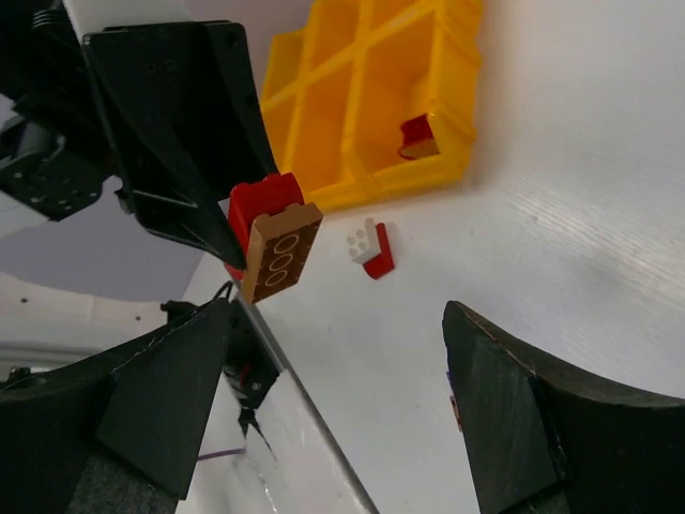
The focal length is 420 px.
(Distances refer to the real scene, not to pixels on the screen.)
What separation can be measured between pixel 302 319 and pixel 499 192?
1.035 feet

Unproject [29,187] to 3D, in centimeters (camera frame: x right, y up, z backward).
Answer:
(-22.9, 4.8, -29.7)

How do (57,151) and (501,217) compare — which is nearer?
(57,151)

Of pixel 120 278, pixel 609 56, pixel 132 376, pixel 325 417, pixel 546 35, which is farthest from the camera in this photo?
pixel 120 278

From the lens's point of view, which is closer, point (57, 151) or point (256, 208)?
point (256, 208)

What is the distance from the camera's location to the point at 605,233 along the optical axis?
12.78 inches

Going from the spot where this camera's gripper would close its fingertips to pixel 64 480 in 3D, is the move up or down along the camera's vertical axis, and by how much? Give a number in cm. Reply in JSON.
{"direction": "down", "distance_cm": 1.7}

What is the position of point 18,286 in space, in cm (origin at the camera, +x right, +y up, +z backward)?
(-36.7, -3.5, -46.0)

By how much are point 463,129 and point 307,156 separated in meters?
0.232

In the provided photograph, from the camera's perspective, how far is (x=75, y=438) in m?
0.066

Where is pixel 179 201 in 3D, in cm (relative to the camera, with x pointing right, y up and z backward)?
(-8.6, 2.6, -21.0)

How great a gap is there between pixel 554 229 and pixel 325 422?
1.097 ft

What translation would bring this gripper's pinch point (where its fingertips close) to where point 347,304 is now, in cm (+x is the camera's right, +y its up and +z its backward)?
(0.1, -4.4, -37.6)

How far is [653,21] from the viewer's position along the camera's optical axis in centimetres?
33.6

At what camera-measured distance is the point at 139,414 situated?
86mm

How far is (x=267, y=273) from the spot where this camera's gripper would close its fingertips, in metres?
0.061

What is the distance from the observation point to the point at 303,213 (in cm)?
18.6

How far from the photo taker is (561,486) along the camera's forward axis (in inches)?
2.61

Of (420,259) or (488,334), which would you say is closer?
(488,334)

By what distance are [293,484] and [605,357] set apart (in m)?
0.391

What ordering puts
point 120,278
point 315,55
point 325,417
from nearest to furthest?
point 325,417 < point 315,55 < point 120,278

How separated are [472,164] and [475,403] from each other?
36.6 cm

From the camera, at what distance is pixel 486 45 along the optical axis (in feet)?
1.508

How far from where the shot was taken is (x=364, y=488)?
0.438 meters

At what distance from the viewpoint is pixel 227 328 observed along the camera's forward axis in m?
0.145

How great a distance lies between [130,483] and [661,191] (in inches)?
14.23

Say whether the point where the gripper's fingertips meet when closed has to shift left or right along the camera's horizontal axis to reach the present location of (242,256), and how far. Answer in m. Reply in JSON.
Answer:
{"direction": "left", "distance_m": 0.045}
